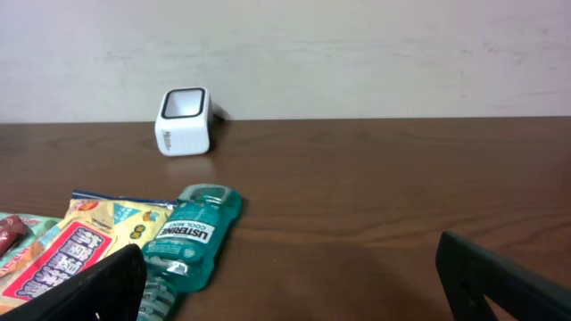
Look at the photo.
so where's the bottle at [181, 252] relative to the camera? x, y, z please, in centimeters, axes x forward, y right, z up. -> (26.3, -9.2, -8.5)
